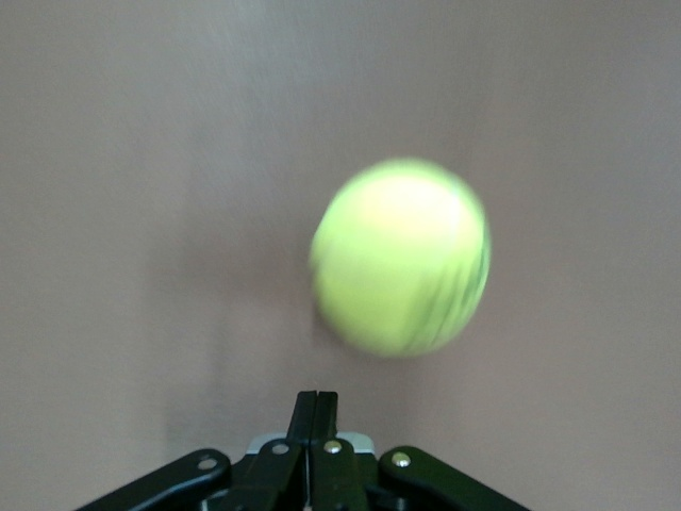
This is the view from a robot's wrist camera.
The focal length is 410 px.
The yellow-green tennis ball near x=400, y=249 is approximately 2.9 in in width.
